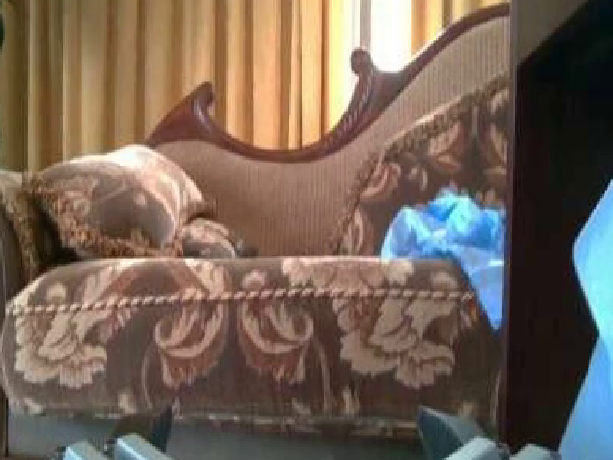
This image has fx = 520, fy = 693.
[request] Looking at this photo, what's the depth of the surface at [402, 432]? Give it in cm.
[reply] 85.6 centimetres
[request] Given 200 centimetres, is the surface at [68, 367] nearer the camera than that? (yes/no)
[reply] yes
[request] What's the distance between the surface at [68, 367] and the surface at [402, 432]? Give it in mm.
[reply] 598 millimetres
